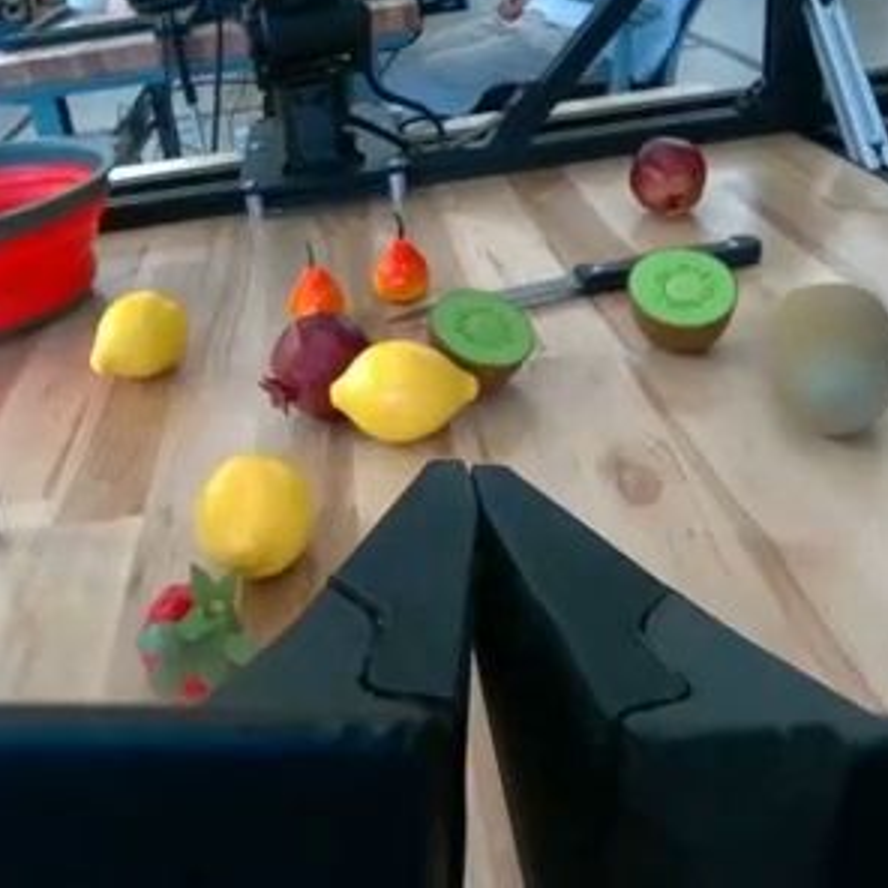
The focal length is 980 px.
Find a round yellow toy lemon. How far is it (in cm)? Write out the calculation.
Location: (253, 499)
Opposite edges: (255, 457), (255, 577)
Size in pixels = 577 - 457 = 120 px
Physical size ≈ 4.3 cm
Distance from the camera = focal length · physical size / size in pixels = 980 · 4.3 / 120 = 35.1 cm
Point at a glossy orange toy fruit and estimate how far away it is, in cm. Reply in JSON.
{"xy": [400, 274], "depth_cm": 54.7}
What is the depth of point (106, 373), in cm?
52.0
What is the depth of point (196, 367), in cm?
51.7
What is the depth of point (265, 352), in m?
0.521
